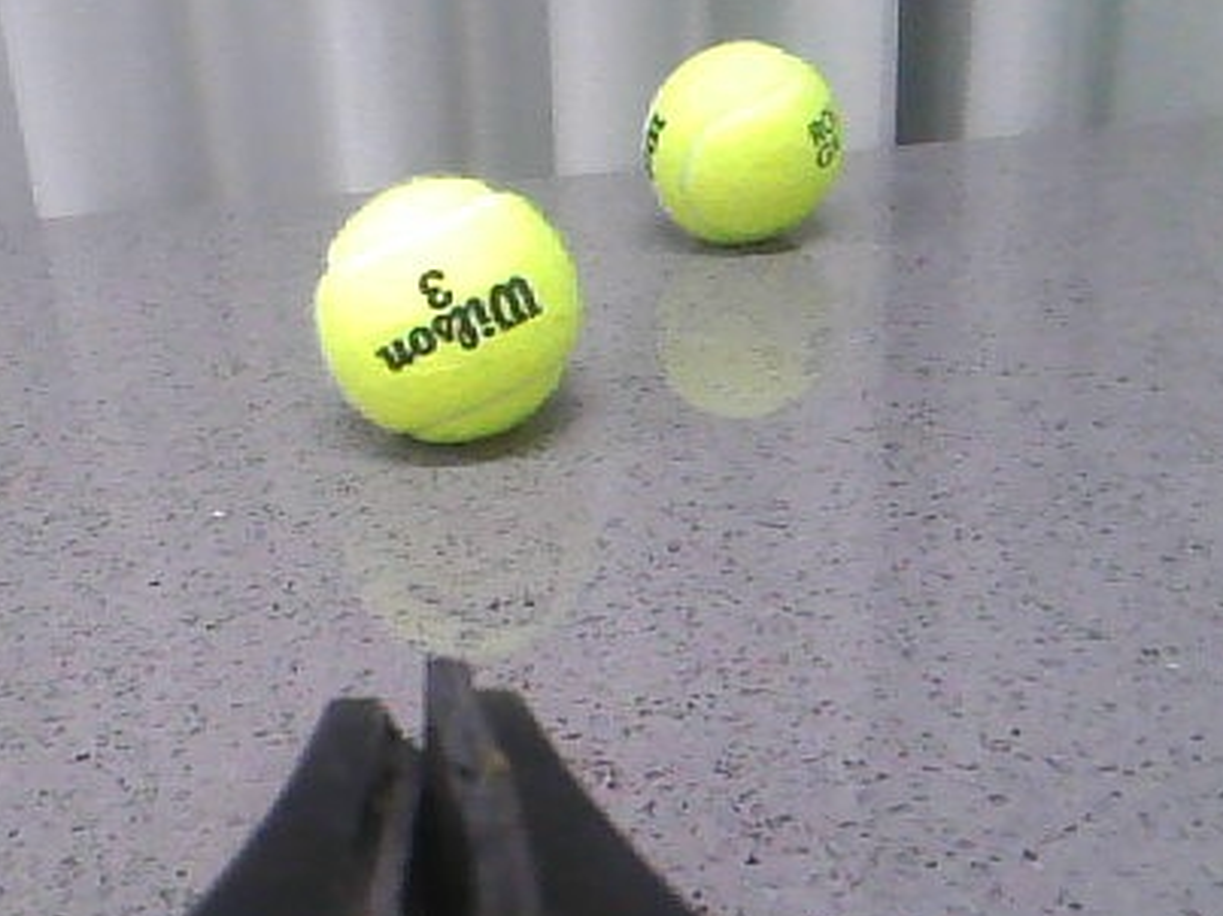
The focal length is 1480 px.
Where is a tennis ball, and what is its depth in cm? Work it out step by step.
Location: (450, 295)
Opposite edges: (410, 436), (485, 186)
Span in the image = sqrt((485 - 410)^2 + (436 - 186)^2) = 261 px
Actual span ≈ 6.6 cm
Distance = focal length * actual span / span in the image = 1480 * 6.6 / 261 = 37.4 cm
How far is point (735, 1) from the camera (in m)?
0.650
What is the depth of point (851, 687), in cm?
27.3
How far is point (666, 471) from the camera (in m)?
0.365
